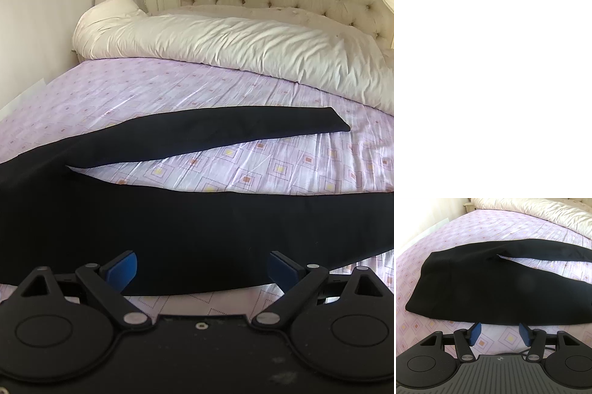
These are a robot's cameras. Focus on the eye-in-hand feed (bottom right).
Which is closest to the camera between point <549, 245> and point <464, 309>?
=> Point <464, 309>
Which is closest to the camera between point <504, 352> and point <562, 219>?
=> Point <504, 352>
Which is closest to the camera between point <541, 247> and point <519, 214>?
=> Point <541, 247>
